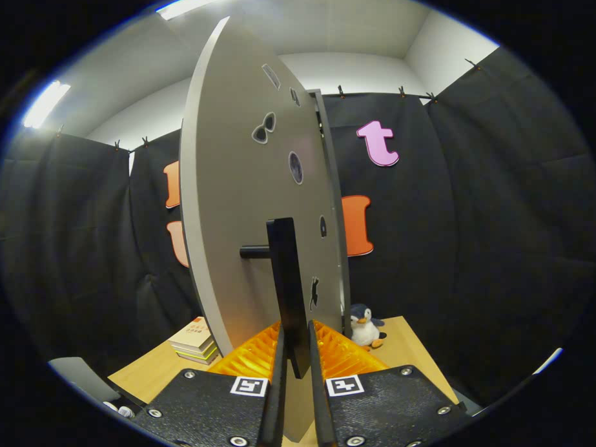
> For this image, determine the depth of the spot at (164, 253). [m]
0.983
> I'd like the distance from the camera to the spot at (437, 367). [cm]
38.7
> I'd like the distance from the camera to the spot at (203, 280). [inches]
4.1
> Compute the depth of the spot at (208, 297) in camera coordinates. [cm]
10.3
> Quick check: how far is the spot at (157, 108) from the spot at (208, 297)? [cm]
178.2
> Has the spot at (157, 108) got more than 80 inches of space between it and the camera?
no
